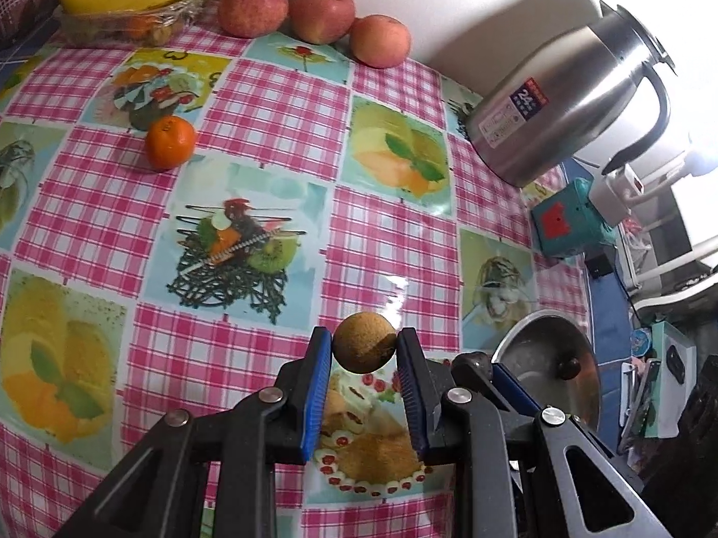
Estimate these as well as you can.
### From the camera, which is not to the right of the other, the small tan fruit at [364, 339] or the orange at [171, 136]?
The orange

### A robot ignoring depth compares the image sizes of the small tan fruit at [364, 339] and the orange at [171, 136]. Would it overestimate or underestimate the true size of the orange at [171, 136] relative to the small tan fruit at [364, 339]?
Underestimate

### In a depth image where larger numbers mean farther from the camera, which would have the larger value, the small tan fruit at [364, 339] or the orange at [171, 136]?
The orange

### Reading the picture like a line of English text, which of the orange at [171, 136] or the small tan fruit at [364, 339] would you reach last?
The small tan fruit

